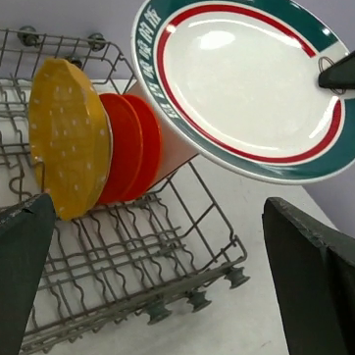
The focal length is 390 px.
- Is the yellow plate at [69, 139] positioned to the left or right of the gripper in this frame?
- left
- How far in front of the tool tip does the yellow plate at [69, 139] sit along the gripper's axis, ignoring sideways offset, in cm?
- about 23.3cm
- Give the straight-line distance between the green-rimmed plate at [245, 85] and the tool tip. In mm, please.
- about 194mm
